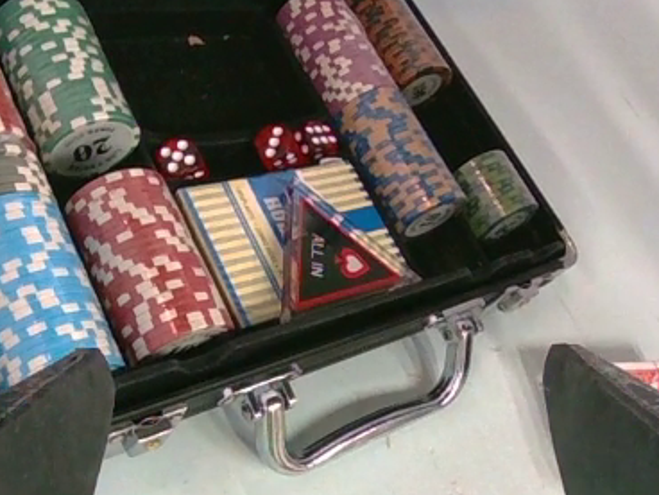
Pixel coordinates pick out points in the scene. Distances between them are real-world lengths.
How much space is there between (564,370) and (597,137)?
0.439 m

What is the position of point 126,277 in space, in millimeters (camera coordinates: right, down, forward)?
(-71, 10, 268)

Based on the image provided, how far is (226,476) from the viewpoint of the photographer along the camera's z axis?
11.35 inches

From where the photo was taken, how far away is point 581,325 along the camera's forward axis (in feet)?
1.394

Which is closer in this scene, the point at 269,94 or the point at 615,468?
the point at 615,468

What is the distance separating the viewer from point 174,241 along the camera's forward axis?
0.277 m

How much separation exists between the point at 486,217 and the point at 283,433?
0.155 m

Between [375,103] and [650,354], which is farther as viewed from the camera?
[650,354]

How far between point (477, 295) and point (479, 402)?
54 millimetres

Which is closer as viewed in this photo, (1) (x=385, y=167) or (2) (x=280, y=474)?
(2) (x=280, y=474)

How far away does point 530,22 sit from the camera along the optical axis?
58.2 centimetres

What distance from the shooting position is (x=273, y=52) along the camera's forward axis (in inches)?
15.86

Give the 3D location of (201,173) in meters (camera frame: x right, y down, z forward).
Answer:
(-0.055, -0.031, 0.330)

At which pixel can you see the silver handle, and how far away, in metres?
(369, 425), 0.323 metres

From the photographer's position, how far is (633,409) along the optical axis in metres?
0.105

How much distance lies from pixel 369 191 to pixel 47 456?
272 mm

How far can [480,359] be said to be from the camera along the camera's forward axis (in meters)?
0.378

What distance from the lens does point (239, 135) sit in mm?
360
